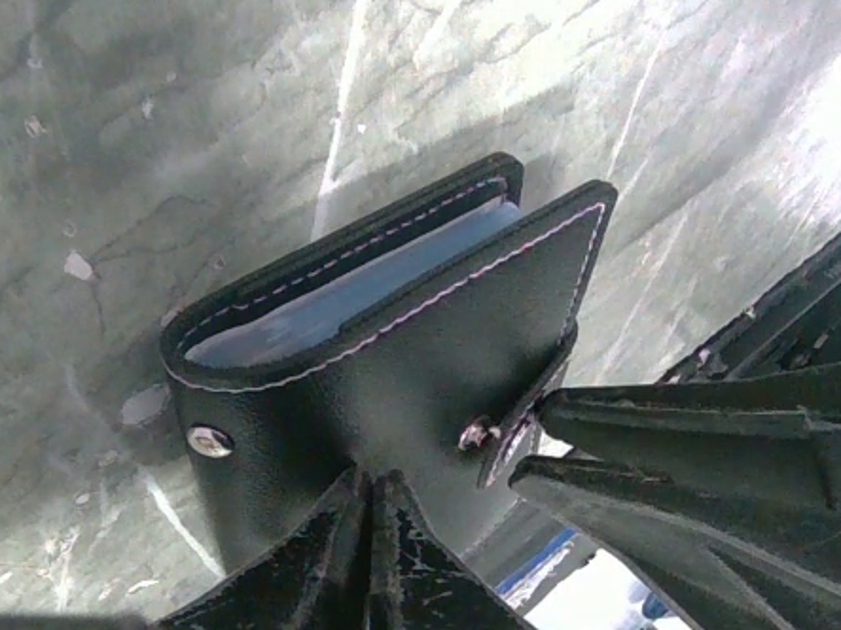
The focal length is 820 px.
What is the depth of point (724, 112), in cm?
19.0
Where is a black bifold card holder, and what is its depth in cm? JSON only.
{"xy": [375, 356], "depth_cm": 11.9}
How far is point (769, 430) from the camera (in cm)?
14.6
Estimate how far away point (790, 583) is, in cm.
14.7
